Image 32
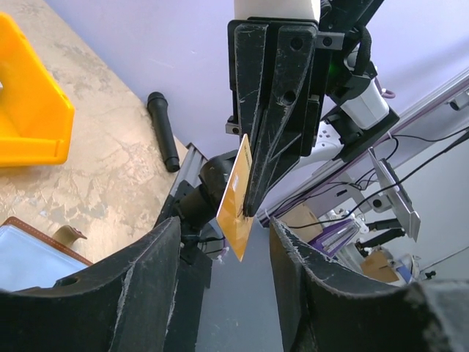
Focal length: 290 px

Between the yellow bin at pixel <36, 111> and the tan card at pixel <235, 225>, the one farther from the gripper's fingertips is the yellow bin.
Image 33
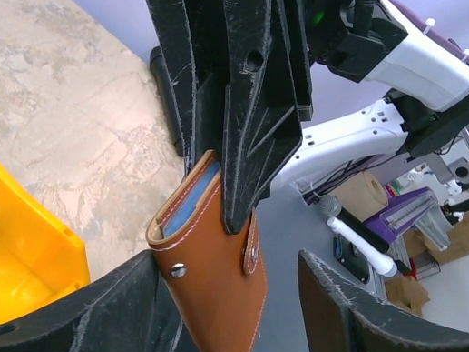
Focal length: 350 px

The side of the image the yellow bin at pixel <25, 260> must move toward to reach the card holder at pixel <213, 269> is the right.
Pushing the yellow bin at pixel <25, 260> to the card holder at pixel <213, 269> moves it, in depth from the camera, closer
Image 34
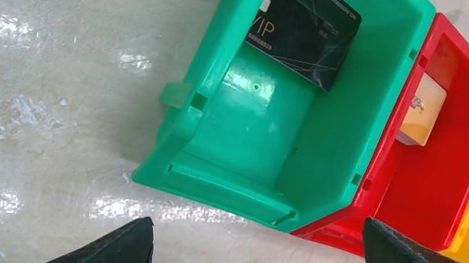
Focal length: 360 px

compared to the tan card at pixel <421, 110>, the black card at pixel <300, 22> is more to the left in this shot.
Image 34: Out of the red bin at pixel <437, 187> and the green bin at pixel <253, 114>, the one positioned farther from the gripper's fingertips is the red bin.
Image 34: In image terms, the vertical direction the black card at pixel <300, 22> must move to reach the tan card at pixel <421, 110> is down.
